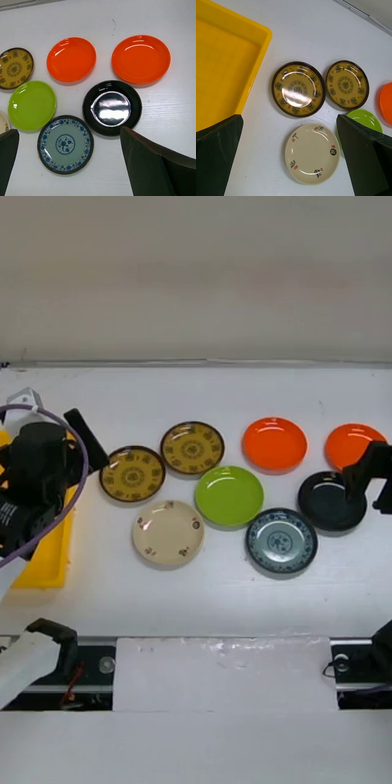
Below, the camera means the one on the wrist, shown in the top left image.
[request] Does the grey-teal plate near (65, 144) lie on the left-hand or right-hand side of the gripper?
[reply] Left.
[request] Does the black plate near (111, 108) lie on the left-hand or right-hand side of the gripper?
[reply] Right.
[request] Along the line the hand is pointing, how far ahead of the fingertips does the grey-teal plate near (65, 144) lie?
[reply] 14.7 cm.
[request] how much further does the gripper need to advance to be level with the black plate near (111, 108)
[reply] 22.0 cm.
